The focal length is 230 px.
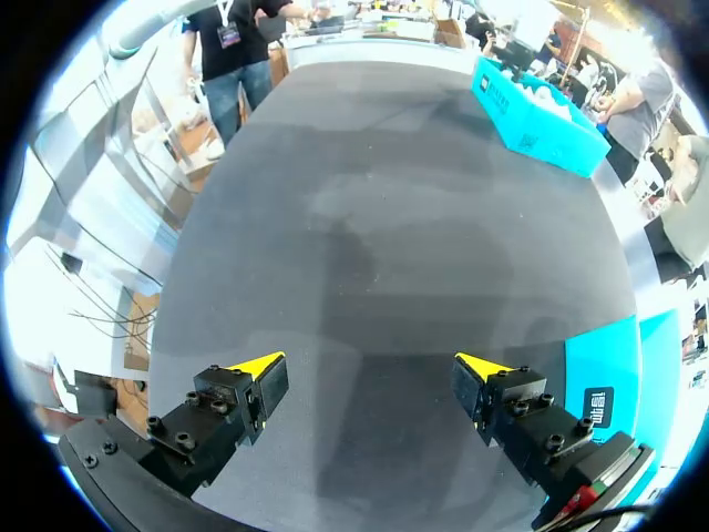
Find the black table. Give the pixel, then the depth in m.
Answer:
[377, 222], 0.321 m

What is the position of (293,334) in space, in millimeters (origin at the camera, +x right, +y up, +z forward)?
(-92, -73, 260)

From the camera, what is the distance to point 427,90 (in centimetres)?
51.2

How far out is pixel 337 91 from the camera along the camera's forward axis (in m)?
0.500

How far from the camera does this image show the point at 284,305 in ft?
0.899

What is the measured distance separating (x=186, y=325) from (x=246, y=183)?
262mm

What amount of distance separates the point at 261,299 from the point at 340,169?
0.244 metres

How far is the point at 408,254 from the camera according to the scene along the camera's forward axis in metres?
0.301

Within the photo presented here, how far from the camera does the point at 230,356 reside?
245mm

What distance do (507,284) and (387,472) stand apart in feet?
0.951

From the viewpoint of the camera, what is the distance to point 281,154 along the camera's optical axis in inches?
15.13

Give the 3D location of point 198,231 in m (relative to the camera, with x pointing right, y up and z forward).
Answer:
(-0.296, 0.072, 0.319)

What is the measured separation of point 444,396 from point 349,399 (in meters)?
0.109

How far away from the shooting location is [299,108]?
1.520ft

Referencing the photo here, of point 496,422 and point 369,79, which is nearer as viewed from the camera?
point 496,422

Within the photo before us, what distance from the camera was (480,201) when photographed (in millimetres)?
340

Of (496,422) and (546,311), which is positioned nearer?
(496,422)

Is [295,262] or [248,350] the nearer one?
[248,350]
